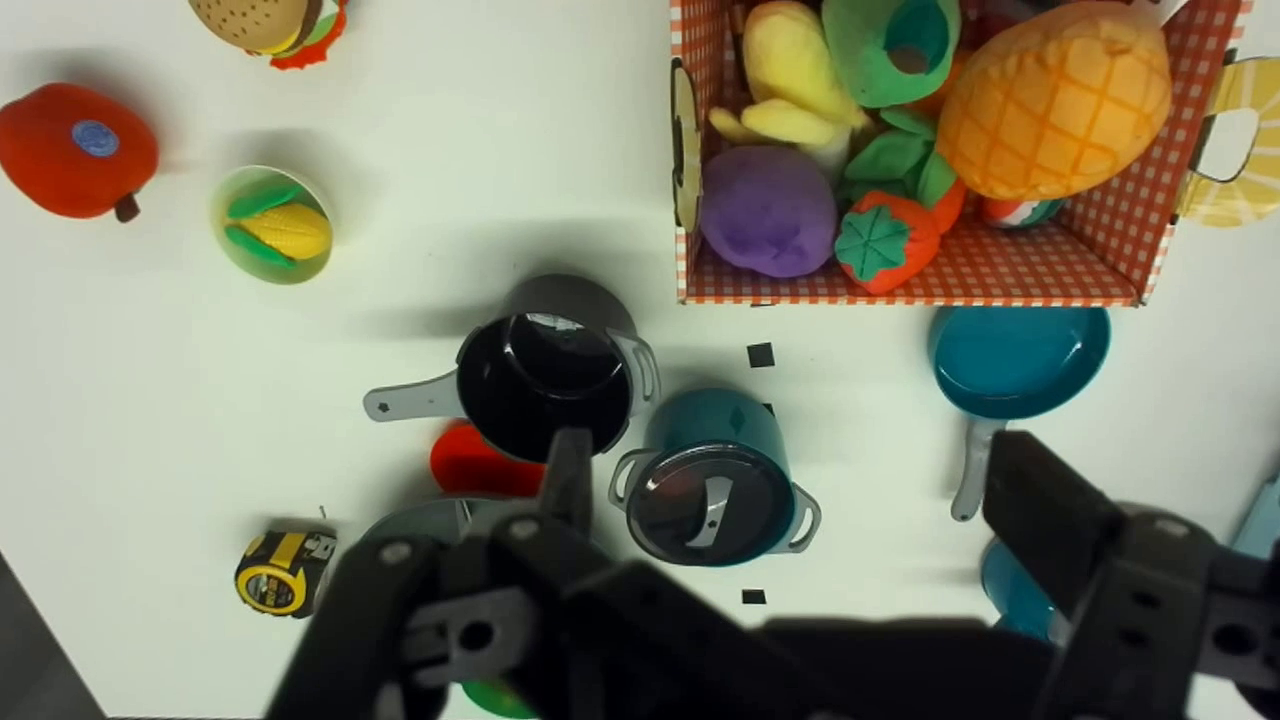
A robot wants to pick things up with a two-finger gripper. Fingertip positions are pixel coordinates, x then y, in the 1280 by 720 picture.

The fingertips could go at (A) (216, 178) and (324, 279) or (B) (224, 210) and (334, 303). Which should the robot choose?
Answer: A

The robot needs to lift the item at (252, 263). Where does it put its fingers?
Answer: [[232, 163], [327, 276]]

